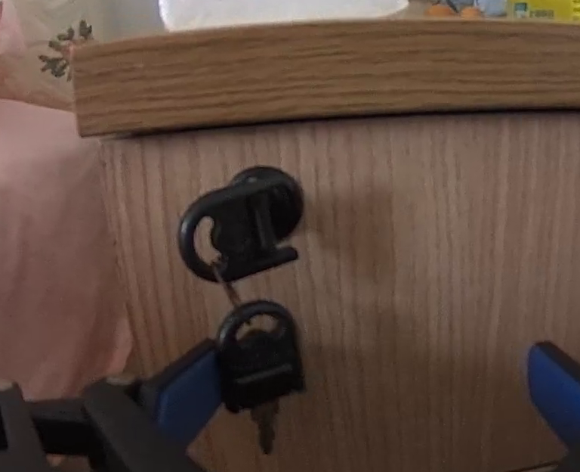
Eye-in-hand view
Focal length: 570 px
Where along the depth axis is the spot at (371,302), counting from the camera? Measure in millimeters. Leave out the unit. 167
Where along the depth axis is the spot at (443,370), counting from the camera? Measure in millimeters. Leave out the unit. 177
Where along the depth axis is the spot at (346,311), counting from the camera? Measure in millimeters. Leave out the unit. 168
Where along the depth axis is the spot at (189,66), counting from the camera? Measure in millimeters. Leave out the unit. 140
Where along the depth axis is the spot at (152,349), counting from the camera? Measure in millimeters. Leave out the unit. 163
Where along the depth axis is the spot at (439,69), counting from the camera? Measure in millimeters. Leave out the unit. 140
